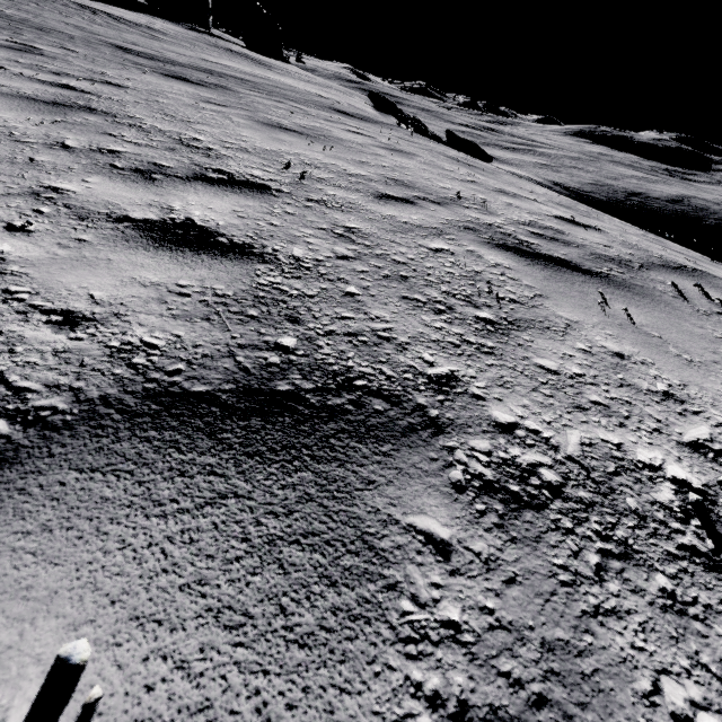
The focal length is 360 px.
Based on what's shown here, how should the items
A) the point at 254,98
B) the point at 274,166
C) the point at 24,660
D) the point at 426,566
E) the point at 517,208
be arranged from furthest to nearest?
the point at 254,98 > the point at 517,208 > the point at 274,166 > the point at 426,566 > the point at 24,660

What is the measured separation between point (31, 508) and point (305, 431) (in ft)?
1.74

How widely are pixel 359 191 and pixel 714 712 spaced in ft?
10.7

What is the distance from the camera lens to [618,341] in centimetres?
178

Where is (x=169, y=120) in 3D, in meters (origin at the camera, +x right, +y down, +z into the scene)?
(-1.97, -2.48, 3.72)

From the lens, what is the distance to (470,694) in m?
0.57

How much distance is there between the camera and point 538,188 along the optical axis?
290 inches

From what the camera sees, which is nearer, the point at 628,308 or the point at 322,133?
the point at 628,308

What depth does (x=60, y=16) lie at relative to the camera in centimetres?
1552

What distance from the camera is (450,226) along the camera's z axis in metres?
2.81

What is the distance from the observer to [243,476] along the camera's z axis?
78 cm

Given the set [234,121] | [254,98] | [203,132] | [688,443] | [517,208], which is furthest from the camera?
[254,98]

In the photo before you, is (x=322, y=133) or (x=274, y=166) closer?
(x=274, y=166)

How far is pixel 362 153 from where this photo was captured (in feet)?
15.3

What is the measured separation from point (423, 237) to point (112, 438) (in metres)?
2.15

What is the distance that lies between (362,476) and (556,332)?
4.33 ft

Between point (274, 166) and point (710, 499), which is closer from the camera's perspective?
point (710, 499)

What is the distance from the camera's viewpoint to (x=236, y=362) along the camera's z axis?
106cm

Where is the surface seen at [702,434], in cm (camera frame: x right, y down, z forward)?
(122, 26, 129)

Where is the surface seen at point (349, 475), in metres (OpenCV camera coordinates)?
(-0.03, 0.27, 0.84)

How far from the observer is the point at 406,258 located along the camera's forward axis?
2043 millimetres

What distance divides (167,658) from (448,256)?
218 cm

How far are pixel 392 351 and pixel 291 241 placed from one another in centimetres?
96
